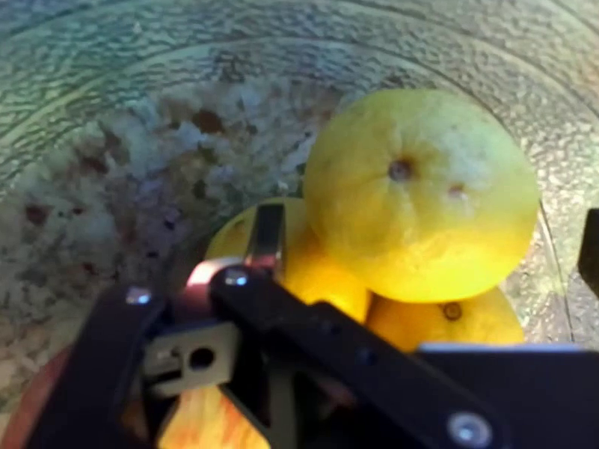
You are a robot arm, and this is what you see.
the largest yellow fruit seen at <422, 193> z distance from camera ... 131mm
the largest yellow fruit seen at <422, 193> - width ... 62mm
